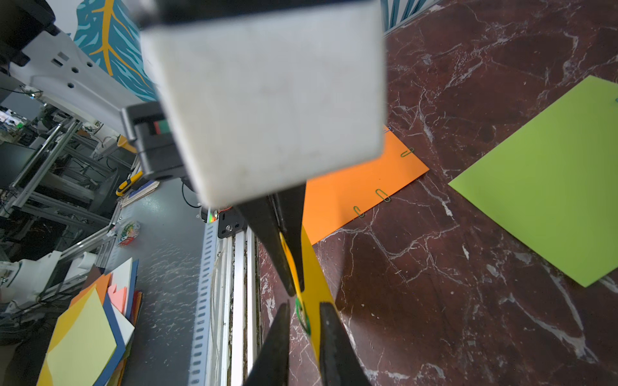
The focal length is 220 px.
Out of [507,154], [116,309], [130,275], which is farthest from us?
[130,275]

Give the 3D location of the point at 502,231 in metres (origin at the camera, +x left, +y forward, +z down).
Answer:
(-0.230, 0.250, 0.044)

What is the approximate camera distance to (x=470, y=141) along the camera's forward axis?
31.2cm

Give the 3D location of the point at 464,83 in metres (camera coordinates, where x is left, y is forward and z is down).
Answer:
(-0.266, 0.358, -0.165)

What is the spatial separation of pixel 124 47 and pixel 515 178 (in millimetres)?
804

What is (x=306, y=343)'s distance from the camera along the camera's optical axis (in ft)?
0.96

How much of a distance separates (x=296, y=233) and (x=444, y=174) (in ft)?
0.94

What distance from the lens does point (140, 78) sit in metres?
0.58

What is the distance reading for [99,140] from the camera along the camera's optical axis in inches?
42.76

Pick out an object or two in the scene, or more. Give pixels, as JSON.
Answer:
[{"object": "green paperclip", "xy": [302, 315]}]

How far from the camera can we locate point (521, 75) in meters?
0.32

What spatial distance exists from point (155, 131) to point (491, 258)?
1.072 feet

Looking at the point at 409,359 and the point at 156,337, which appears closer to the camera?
the point at 409,359

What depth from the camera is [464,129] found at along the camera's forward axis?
32.4 cm

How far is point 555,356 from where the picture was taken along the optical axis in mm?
194

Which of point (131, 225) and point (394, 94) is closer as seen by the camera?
point (394, 94)

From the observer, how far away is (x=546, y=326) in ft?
0.67

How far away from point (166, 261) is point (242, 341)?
0.936 feet
